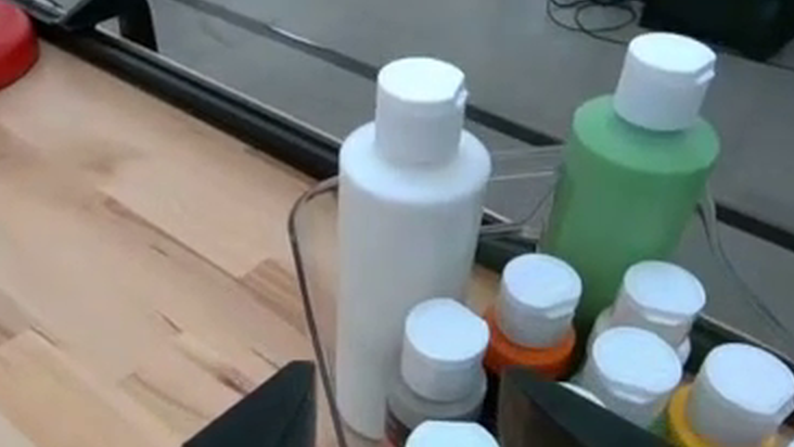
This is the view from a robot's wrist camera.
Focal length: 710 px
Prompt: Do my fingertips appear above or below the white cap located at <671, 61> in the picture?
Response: Below

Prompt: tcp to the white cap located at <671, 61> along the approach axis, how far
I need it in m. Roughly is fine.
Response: 0.13 meters

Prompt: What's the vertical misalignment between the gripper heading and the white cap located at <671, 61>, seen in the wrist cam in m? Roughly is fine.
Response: Up: 0.04 meters

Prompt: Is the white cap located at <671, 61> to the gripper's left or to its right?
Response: Right

